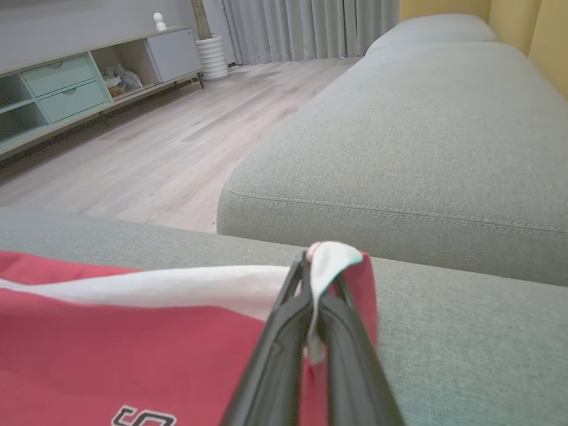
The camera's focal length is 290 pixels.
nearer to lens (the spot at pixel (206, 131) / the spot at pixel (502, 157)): spot at pixel (502, 157)
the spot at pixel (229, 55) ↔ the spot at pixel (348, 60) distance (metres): 1.49
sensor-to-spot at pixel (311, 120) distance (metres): 0.55
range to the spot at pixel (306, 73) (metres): 2.78
